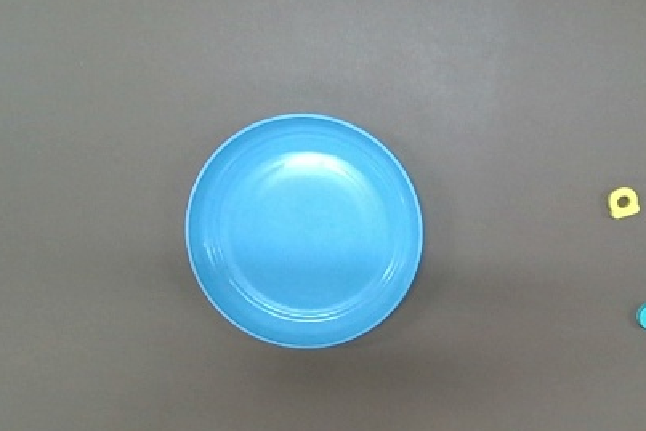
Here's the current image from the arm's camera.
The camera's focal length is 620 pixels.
Looking at this photo, what's the depth of the blue plate, in centimeters? Format: JSON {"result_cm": 54}
width of the blue plate, in centimeters? Format: JSON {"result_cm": 20}
